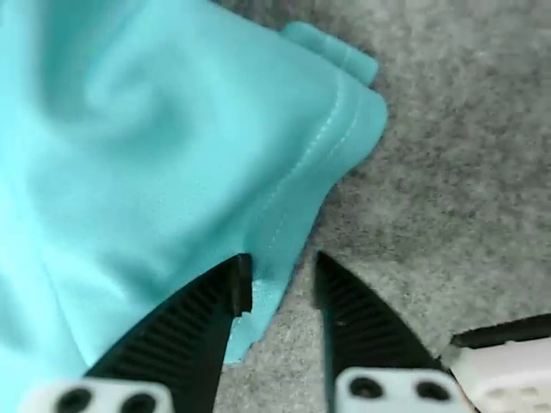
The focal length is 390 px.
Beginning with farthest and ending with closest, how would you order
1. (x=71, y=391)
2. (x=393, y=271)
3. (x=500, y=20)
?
1. (x=393, y=271)
2. (x=500, y=20)
3. (x=71, y=391)

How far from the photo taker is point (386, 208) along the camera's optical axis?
11.9 centimetres

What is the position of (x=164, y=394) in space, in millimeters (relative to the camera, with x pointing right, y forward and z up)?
(-18, 73, -36)

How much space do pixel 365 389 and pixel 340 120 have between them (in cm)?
7.2

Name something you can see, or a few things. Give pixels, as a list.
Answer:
- teal shirt (156,146)

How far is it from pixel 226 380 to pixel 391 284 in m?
0.070

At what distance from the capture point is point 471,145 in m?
0.112

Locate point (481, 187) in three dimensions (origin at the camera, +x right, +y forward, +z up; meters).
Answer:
(0.064, 0.116, 0.005)

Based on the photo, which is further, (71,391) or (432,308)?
(432,308)

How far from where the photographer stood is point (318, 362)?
14.0 cm

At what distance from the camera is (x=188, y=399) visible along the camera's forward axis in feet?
0.256

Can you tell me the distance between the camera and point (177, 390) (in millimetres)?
80

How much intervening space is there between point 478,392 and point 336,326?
0.259 ft

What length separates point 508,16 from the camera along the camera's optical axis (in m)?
0.101

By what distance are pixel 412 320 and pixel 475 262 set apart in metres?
0.028

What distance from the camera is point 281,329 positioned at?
13.7cm

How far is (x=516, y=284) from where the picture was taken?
125 millimetres

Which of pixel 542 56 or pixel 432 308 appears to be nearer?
pixel 542 56
